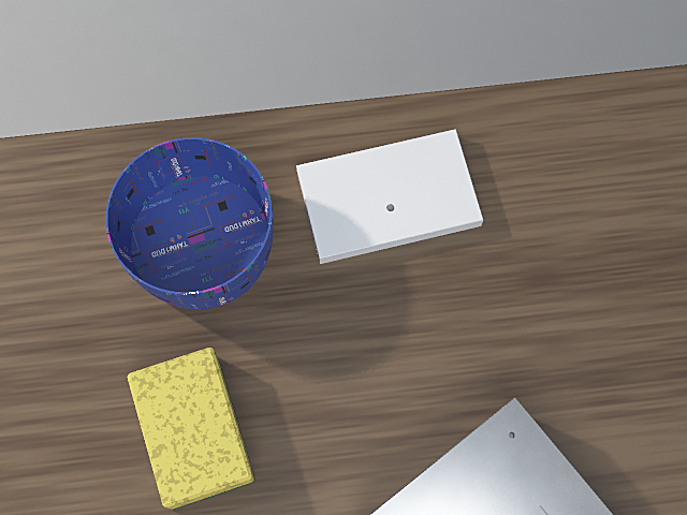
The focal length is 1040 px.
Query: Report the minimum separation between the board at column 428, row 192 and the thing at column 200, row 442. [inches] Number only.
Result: 3.9
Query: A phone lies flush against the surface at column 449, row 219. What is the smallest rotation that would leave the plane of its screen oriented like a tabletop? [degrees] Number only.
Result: 0
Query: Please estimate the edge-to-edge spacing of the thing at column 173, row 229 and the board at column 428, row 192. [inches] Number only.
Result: 1.1
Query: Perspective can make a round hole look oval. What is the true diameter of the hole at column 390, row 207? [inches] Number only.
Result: 0.2
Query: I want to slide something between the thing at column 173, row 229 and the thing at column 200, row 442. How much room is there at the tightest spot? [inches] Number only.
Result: 1.2
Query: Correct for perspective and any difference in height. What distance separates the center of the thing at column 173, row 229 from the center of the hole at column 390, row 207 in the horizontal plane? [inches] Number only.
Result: 5.5
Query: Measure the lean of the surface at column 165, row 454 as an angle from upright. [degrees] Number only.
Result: 90
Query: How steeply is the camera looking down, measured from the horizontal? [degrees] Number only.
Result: 73
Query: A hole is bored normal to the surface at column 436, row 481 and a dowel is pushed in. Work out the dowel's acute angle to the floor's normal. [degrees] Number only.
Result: 0
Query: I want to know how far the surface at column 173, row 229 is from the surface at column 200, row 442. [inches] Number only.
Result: 6.3
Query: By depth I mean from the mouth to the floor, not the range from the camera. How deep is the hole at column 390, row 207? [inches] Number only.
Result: 0.4
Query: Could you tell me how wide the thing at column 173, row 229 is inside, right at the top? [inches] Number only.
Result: 4.3
